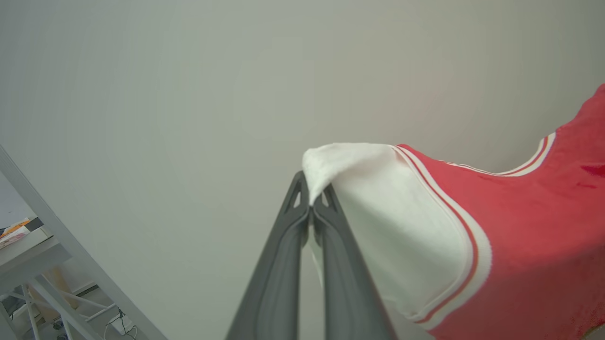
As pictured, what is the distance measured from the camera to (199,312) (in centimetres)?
37.8

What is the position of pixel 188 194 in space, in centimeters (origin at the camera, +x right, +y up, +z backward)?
(-16.2, -4.6, -32.7)

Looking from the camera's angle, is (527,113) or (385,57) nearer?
(385,57)

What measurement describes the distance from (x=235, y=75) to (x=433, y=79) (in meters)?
0.263

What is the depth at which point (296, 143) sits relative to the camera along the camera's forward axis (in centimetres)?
31.8

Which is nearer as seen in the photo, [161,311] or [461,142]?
[461,142]

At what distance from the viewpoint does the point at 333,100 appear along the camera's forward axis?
30.7 cm

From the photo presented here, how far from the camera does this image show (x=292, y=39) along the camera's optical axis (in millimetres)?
289

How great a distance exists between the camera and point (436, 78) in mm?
307

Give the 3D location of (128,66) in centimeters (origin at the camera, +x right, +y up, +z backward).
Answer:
(-22.2, 12.2, -28.6)

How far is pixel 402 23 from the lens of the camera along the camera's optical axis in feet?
0.949

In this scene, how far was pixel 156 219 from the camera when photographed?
0.334 meters

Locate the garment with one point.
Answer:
[520,236]

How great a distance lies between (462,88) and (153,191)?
457 millimetres

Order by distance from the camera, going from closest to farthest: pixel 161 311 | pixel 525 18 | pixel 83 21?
pixel 83 21 → pixel 525 18 → pixel 161 311

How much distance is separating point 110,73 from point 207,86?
0.125m

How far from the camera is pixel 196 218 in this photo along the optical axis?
33.7 centimetres

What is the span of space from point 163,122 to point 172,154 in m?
0.045
